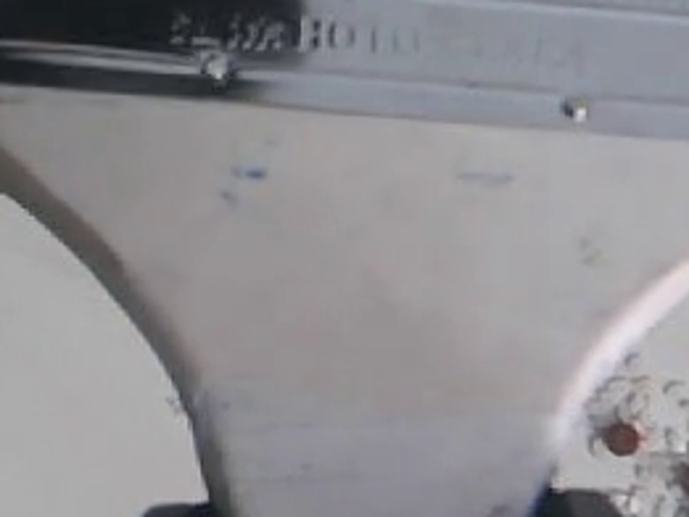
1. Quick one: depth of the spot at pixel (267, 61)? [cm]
11.9 cm
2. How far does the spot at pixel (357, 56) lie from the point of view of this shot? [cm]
12.0 cm
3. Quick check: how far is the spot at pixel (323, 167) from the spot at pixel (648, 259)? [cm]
3.0 cm
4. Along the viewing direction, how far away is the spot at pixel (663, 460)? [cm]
29.4 cm
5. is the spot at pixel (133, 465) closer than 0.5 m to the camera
yes
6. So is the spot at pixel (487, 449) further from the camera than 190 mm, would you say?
no
